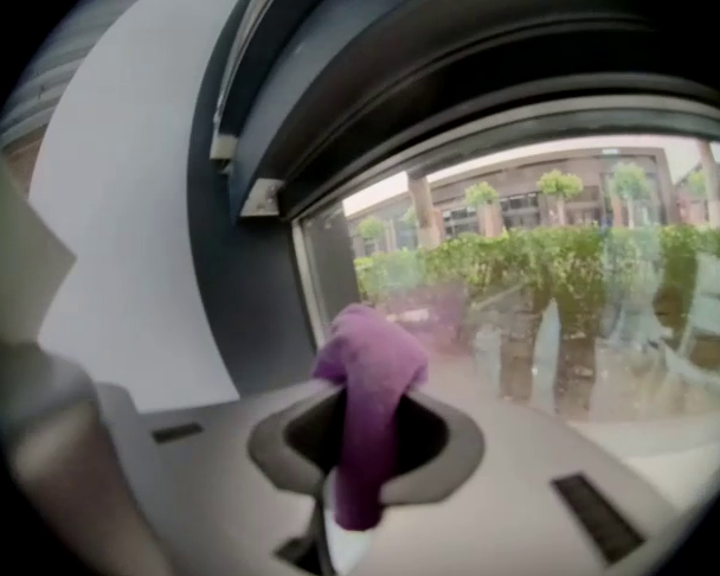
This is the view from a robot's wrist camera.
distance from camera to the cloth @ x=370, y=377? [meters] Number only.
0.081
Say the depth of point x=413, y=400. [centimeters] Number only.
6.9
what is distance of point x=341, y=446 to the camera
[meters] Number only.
0.075
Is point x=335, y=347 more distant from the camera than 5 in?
no
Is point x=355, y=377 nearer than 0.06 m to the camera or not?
no
